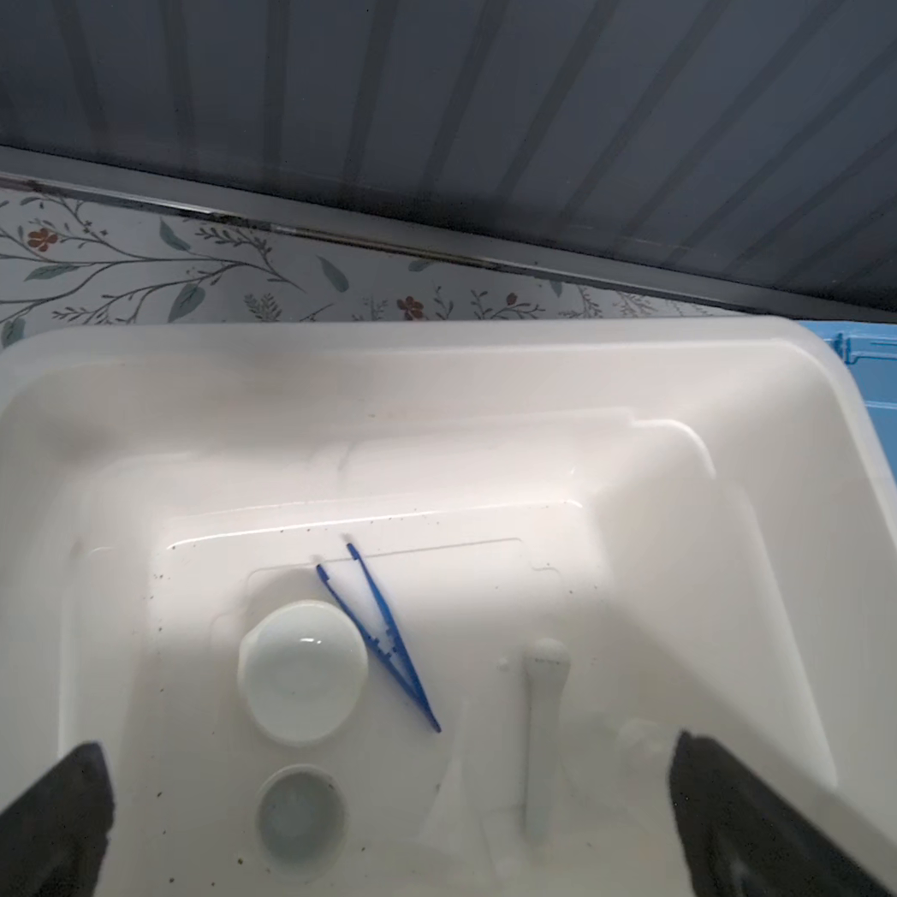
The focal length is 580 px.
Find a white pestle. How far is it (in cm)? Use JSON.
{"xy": [549, 655], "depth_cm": 34.4}
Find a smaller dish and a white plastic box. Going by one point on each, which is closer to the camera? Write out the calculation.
Smaller dish: pixel (303, 659), depth ~ 29.8 cm
White plastic box: pixel (623, 488), depth ~ 35.3 cm
Compare the depths: 29.8 < 35.3
Closer to the camera: smaller dish
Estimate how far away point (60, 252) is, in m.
0.360
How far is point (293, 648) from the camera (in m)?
0.298
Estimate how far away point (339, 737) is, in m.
0.307
